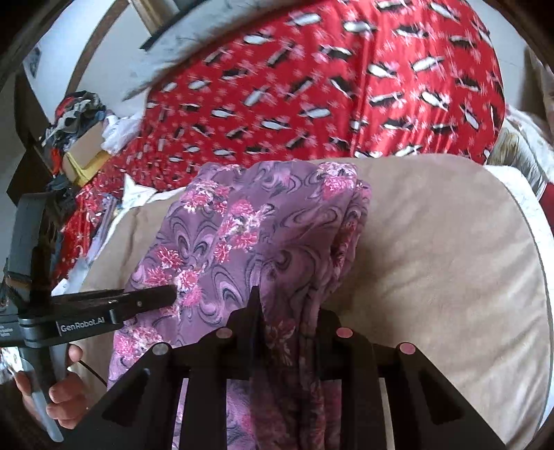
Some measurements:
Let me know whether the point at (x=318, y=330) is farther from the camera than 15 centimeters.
No.
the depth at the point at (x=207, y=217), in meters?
0.196 meters.
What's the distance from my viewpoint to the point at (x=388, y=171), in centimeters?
25.1 centimeters.
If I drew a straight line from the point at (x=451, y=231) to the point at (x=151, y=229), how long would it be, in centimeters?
49.3 centimeters.
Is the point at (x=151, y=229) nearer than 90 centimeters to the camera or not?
Yes.
